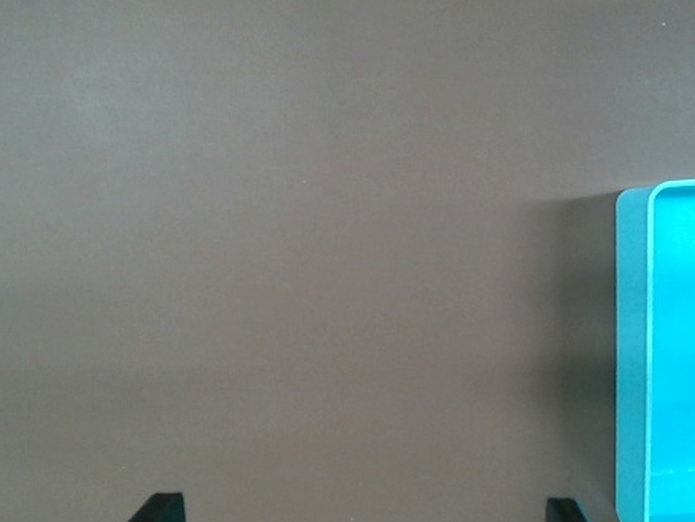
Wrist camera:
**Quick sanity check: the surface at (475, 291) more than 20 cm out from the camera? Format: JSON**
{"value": true}

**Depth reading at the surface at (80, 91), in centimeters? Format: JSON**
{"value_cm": 52.9}

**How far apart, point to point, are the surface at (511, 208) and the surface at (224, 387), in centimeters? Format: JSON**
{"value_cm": 29.5}

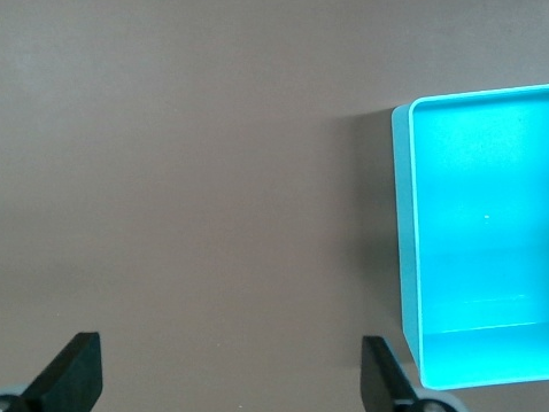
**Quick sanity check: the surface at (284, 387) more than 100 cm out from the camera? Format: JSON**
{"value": false}

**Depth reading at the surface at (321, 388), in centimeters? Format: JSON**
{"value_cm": 61.0}

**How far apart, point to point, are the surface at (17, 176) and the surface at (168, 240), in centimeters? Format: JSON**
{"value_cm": 20.2}

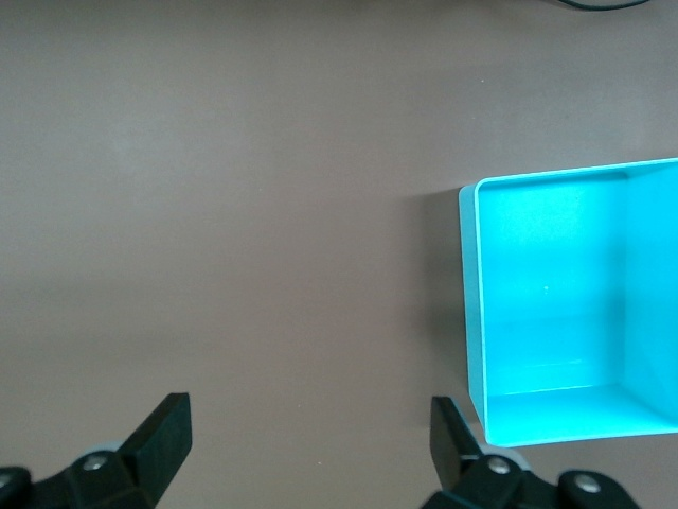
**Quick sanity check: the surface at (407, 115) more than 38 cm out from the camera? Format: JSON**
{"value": true}

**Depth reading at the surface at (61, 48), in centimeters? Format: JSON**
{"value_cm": 50.9}

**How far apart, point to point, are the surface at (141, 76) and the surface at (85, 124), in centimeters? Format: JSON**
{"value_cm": 9.7}

